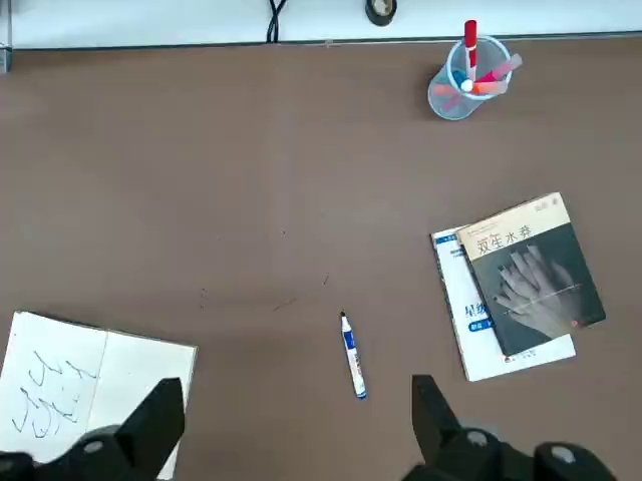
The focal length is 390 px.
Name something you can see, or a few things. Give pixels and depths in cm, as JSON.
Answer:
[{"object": "marker", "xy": [351, 355], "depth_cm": 59.9}, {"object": "notebook", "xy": [90, 386], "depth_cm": 59.1}]

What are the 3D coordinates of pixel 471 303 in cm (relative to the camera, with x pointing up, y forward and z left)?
(-9.5, 60.1, -23.2)

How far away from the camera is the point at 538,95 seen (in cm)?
62.2

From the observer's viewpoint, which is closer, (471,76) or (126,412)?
(471,76)

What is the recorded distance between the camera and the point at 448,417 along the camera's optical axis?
0.352 ft

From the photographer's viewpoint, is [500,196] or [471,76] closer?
[471,76]

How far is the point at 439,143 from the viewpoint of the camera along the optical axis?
24.37 inches

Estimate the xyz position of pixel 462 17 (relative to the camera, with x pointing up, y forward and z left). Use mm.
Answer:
(365, 624, -228)

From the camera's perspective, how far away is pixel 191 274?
61.1cm

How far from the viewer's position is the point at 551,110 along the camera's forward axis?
621 mm

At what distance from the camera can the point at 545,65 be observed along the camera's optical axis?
0.623 meters

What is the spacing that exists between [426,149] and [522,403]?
42.9 centimetres

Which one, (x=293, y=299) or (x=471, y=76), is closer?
(x=471, y=76)

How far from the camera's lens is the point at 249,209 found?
61.4cm

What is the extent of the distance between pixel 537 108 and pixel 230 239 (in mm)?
535

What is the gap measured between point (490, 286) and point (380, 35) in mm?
433

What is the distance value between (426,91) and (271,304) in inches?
16.58

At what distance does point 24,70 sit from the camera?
0.618 m
